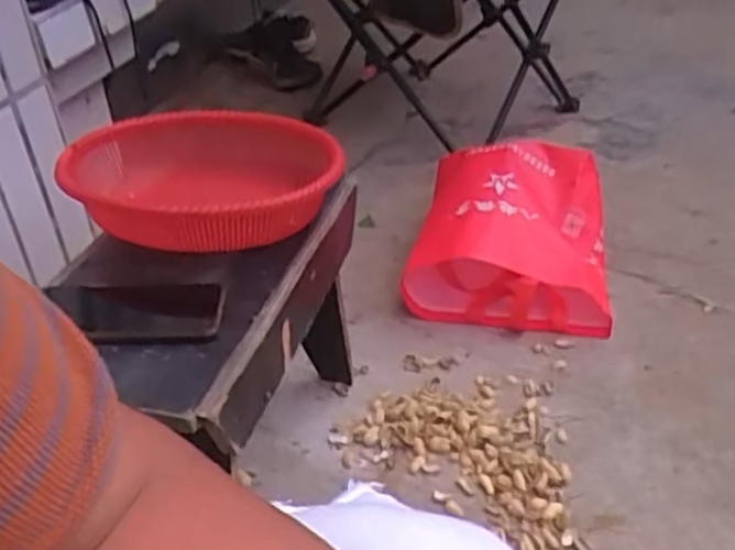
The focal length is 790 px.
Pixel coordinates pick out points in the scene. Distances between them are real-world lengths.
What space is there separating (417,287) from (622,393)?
37.1 cm

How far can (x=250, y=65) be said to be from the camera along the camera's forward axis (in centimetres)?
271.4

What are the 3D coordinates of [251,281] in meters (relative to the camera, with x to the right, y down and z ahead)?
(-0.108, 0.006, 0.732)

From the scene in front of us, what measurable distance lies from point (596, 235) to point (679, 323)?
0.199 m

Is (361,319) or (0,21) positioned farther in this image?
(361,319)

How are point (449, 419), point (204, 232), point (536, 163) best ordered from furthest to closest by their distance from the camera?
1. point (536, 163)
2. point (449, 419)
3. point (204, 232)

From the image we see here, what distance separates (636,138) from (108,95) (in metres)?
1.338

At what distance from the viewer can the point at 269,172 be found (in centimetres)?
100.2

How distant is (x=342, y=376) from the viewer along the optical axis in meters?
1.097

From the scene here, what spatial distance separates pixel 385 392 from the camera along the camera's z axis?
105.5cm

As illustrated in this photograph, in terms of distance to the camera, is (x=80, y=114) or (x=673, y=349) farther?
(x=80, y=114)

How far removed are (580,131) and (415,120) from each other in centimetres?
45.1

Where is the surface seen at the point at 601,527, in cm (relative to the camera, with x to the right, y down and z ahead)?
(26.4, 28.5, 88.8)

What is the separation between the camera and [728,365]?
1130 mm

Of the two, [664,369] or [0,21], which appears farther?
[664,369]

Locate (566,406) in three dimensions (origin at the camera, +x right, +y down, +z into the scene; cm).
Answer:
(26.6, 17.6, 105.3)

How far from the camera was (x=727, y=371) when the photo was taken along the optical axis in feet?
3.666

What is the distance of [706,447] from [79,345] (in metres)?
0.912

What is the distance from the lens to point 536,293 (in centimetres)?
119.5

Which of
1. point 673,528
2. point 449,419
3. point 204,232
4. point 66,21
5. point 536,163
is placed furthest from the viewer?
point 536,163

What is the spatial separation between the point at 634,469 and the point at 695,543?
118 mm

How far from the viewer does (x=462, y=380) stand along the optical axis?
1122 mm

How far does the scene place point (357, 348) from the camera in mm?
1184
